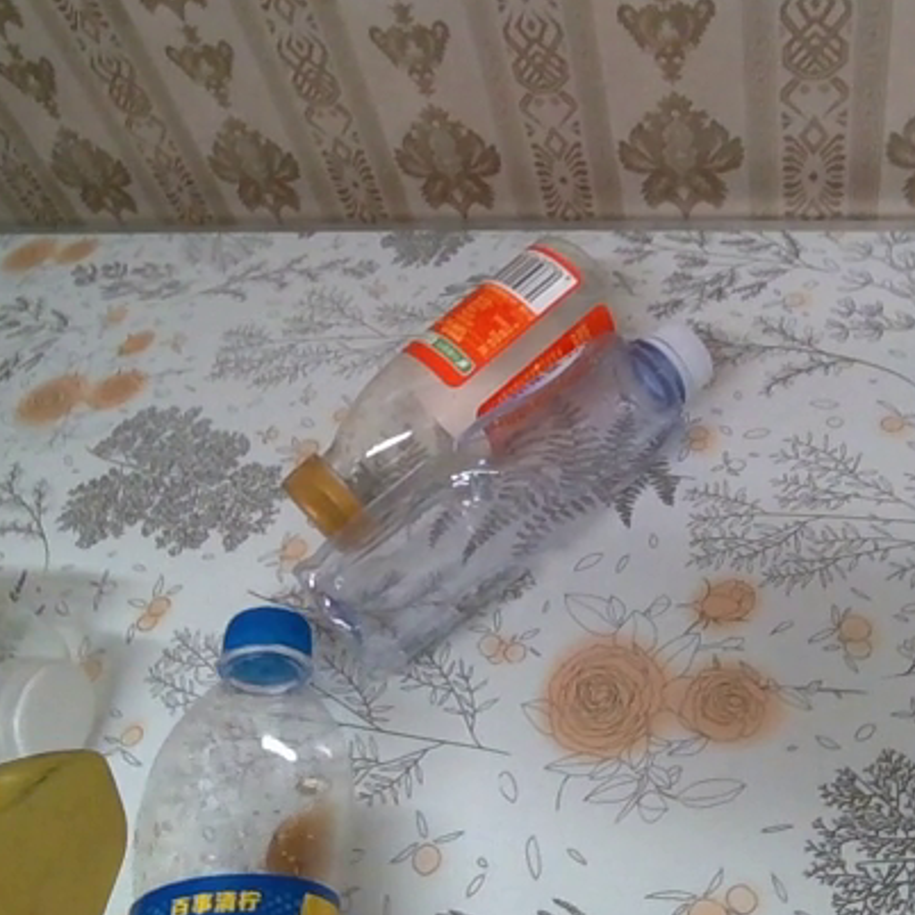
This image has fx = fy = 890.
> How much should the hand move in the plane at right angles to the fingers to point right at the bottle located at (249, 795)? No need to be exact.
left by 9 cm and down by 14 cm
> Teleop check — nudging the hand 22 cm forward, would it still be short of the bottle located at (249, 795)?
no
